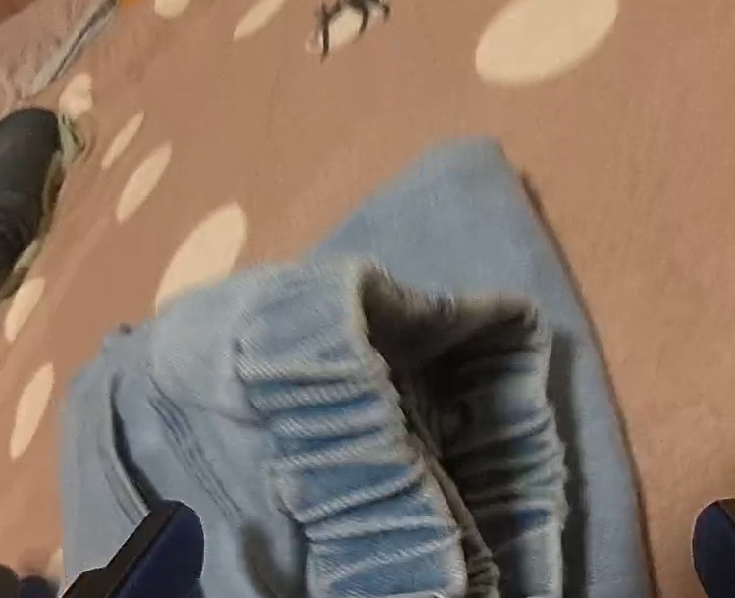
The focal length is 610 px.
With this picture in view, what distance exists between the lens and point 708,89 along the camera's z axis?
0.514 feet

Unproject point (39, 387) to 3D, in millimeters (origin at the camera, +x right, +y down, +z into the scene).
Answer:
(-237, 59, 386)

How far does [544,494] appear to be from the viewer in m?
0.116

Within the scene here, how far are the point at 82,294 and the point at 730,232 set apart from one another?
0.410 metres

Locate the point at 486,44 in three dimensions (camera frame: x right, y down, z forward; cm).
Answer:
(4.9, -11.2, 24.5)

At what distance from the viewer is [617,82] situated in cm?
18.3

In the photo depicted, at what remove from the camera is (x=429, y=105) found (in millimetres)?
245

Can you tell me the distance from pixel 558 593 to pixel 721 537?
3.5 centimetres

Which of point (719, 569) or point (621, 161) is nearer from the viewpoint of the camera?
point (719, 569)

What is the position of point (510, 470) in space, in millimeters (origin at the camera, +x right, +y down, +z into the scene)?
(30, 36, 121)

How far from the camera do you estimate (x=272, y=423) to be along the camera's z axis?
10.9 centimetres

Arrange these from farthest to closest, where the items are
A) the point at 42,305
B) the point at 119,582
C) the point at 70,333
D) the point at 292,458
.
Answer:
the point at 42,305
the point at 70,333
the point at 292,458
the point at 119,582

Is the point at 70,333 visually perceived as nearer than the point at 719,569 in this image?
No

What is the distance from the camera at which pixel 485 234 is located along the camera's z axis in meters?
0.157

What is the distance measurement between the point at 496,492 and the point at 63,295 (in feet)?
1.407

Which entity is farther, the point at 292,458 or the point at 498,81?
the point at 498,81

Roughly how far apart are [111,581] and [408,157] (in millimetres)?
190

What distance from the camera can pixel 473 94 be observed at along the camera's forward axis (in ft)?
0.754

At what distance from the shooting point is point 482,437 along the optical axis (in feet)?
0.416

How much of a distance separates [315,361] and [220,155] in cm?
29.0

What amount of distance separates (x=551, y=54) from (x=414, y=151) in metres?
0.066

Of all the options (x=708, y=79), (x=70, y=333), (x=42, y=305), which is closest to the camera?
(x=708, y=79)

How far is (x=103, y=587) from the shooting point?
0.078 metres
